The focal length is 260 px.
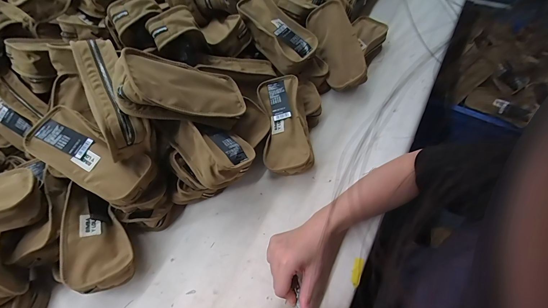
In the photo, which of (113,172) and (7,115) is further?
(7,115)

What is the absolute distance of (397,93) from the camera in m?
0.606

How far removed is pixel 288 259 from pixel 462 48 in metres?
0.916

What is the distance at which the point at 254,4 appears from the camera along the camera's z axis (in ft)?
1.908

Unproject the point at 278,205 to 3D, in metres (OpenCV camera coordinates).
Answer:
(0.008, 0.096, 0.492)

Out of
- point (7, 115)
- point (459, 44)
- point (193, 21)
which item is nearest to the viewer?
point (193, 21)

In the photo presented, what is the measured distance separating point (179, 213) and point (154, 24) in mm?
340

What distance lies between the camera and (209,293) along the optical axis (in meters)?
0.422

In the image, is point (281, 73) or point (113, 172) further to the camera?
point (281, 73)

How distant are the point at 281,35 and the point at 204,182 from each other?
0.353m

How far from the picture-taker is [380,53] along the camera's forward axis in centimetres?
65.8

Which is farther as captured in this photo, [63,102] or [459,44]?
[459,44]

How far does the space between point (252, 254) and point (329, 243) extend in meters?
0.135

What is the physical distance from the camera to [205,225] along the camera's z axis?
481mm

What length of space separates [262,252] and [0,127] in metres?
0.589

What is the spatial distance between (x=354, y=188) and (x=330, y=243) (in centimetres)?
9.7

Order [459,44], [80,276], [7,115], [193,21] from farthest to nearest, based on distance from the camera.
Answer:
[459,44]
[7,115]
[193,21]
[80,276]

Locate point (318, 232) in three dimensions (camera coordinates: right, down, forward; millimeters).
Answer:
(66, 117, 390)

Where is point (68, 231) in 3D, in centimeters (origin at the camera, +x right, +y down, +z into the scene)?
(-31.2, 11.7, 39.9)

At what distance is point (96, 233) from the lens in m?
0.416

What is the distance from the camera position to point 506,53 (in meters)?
0.921

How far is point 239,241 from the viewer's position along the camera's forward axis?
1.510 feet

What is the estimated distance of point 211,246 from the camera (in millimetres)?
460
